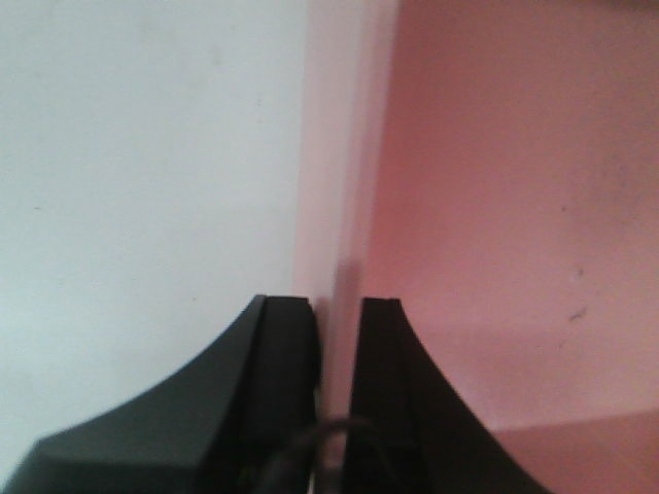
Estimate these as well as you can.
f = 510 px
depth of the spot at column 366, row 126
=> Approx. 15.7 cm.
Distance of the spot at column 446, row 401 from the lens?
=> Approx. 8.1 cm.
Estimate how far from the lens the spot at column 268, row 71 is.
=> Approx. 18.4 cm.
